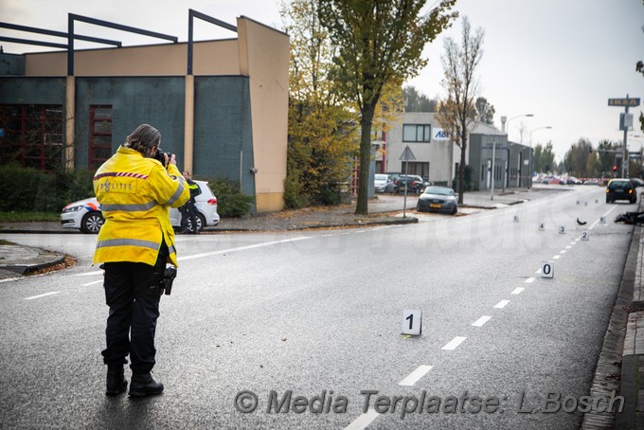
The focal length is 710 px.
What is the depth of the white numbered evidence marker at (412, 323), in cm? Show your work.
Edges: (411, 309), (411, 336)
Real span across the view ≈ 27.7 cm
Span in the image = 336 - 309 = 27 px
Distance = focal length * real span / span in the image = 710 * 27.7 / 27 = 728.4 cm
